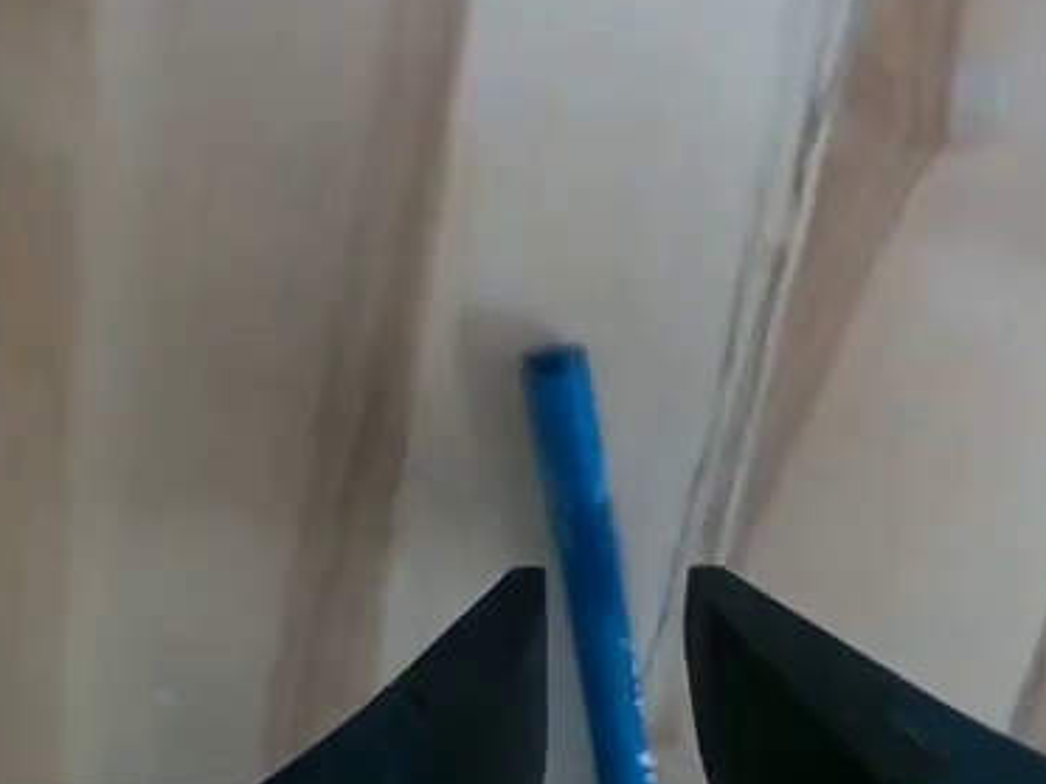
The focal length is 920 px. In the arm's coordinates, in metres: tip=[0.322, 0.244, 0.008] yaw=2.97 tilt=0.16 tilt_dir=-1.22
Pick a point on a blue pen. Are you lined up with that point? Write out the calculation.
Blue pen: pixel (558, 372)
Going straight down, the gripper lands at: (627, 570)
Gap right in the image ≈ -0.010 m
Gap up in the image ≈ 0.027 m
Image right, in the arm's axes = (cos(yaw), sin(yaw)) = (cos(2.97), sin(2.97)) = (-0.985, 0.171)
Image up, in the arm's axes = (-sin(yaw), cos(yaw)) = (-0.171, -0.985)
Move = gap right · image right + gap up · image up = -0.010 · (-0.985, 0.171) + 0.027 · (-0.171, -0.985) = (0.005, -0.028) m
New position = tip + move = (0.322, 0.244) + (0.005, -0.028) = (0.327, 0.216) m
Distance to move = √(0.005² + (-0.028)²) = 0.028 m
Lined up (within 0.02 m)? 0.028 ≥ 0.02, so no
